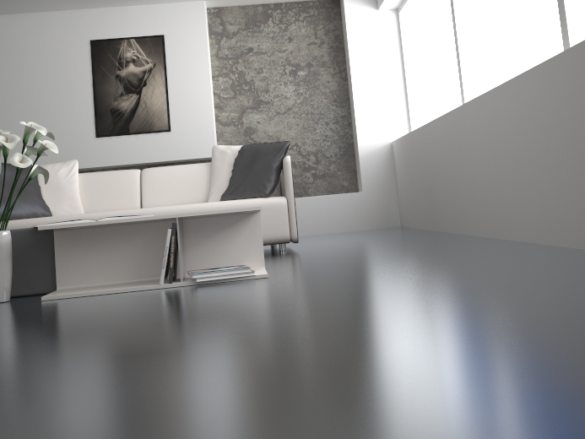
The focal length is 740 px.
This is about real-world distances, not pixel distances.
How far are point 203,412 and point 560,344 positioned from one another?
0.67m

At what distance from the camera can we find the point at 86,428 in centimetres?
117

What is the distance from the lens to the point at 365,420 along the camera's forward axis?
1.06m

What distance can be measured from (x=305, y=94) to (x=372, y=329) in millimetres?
6273

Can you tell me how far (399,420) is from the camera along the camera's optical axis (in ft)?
3.44

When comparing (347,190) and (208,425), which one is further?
(347,190)

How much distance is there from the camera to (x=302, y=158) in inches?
309

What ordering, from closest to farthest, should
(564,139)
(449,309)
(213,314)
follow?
1. (449,309)
2. (213,314)
3. (564,139)

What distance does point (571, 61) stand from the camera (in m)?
3.11

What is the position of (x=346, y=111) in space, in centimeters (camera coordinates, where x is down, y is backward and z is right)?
(-115, -786, 58)

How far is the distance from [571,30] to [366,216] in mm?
4179

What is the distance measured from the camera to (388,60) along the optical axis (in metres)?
7.59

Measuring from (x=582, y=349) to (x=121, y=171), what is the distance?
4.82 metres

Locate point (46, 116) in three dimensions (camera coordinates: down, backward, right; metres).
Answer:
(-1.03, -7.46, -2.47)

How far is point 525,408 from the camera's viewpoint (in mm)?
1042

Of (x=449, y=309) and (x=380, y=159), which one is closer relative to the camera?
(x=449, y=309)

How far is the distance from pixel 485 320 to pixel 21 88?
22.0 feet

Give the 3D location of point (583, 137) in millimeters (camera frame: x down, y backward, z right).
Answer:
(-345, -3094, 1233)

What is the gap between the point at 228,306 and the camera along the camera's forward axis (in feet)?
8.06

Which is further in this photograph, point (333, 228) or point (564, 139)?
point (333, 228)

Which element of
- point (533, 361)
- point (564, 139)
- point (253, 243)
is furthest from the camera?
point (253, 243)

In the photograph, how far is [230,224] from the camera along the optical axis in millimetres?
3613

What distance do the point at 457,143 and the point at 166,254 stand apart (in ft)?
8.37
